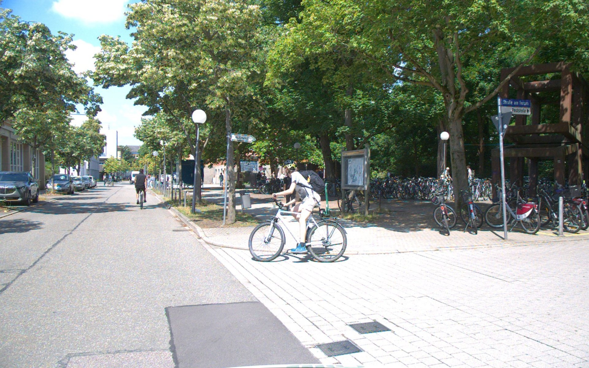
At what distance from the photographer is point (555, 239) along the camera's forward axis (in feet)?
33.6

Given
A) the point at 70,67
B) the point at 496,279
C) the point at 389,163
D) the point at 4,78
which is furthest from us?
the point at 389,163

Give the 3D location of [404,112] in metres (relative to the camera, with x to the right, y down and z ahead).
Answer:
(4.45, -2.79, 21.02)

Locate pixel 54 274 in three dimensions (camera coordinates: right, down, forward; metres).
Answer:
(-3.75, 1.36, 7.57)

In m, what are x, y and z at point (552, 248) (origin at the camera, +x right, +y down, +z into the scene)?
(4.76, 1.20, 9.33)

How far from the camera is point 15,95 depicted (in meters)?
20.0

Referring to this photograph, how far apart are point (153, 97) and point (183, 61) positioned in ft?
38.9

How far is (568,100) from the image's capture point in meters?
19.4

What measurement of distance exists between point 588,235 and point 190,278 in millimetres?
8505

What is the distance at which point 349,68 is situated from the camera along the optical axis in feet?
50.7

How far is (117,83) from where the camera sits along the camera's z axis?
2198 cm

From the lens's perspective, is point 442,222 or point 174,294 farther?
point 442,222

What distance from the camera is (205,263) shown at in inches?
345

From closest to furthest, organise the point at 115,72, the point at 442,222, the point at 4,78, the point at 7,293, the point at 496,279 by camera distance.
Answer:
the point at 7,293, the point at 496,279, the point at 442,222, the point at 4,78, the point at 115,72

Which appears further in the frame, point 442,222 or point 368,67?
point 368,67

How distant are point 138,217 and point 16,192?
963 centimetres

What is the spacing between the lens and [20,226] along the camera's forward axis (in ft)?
50.9

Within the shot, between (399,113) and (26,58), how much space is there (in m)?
14.5

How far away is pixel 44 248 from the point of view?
34.6ft

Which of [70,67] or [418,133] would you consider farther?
[418,133]

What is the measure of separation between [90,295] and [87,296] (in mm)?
183

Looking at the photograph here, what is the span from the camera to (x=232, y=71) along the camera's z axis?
13.2m

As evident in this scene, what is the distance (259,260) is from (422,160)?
44968 mm
